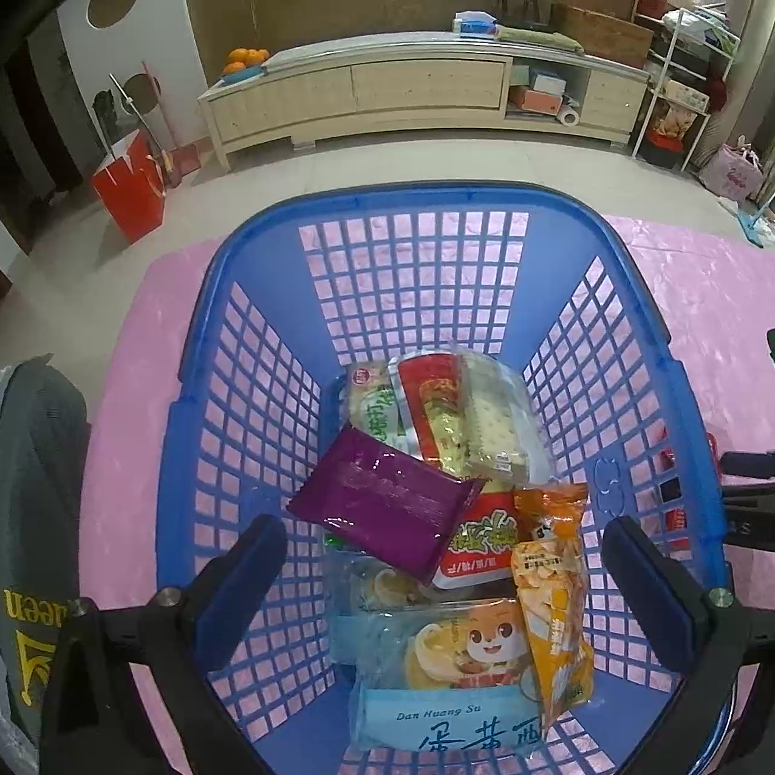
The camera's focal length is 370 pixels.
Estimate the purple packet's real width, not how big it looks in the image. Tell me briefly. Somewhere near 48 mm.
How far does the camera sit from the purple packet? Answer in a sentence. The depth is 160 mm.
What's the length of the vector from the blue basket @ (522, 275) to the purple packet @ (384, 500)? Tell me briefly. ~134 mm
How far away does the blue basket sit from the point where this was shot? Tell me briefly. Around 188 mm.
